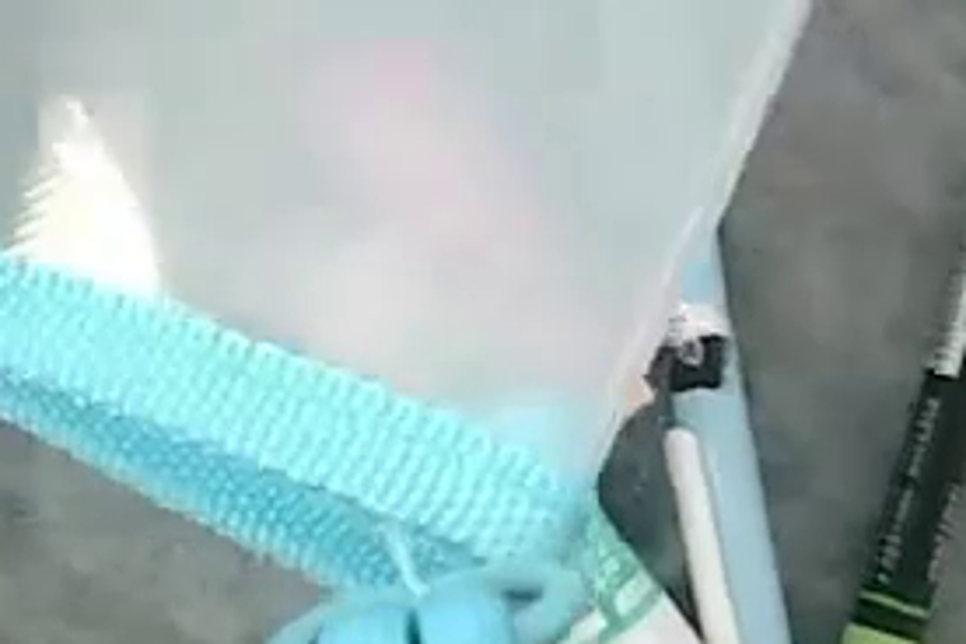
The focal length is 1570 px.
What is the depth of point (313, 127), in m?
0.236
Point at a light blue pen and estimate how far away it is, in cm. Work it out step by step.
Location: (708, 442)
Opposite edges: (684, 536), (767, 521)
Apparent span = √((767 − 684)² + (536 − 521)²) = 84 px
True span ≈ 1.3 cm
Depth = focal length × true span / apparent span = 1570 × 1.3 / 84 = 24.3 cm
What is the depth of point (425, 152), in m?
0.239
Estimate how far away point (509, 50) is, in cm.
24.2
